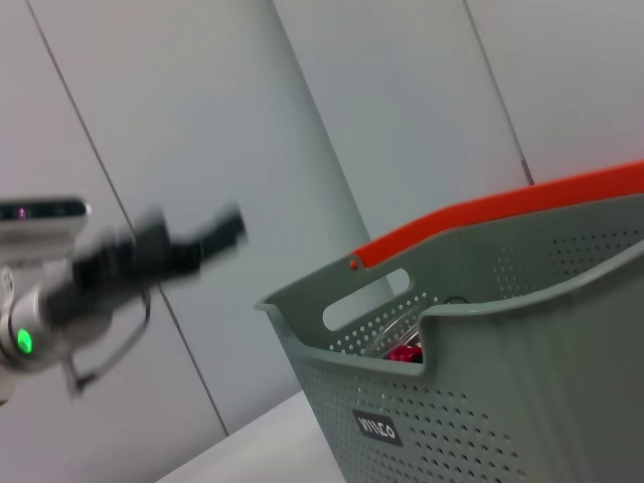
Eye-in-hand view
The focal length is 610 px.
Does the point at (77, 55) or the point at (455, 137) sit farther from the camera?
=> point at (77, 55)
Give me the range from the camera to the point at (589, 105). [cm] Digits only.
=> 49.6
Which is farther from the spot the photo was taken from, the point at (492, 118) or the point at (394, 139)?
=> point at (394, 139)
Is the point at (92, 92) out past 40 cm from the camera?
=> Yes.
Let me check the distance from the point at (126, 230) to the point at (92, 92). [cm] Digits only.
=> 19.1
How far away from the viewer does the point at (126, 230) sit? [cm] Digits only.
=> 83.0
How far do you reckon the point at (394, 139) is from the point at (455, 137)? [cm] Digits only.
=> 12.1
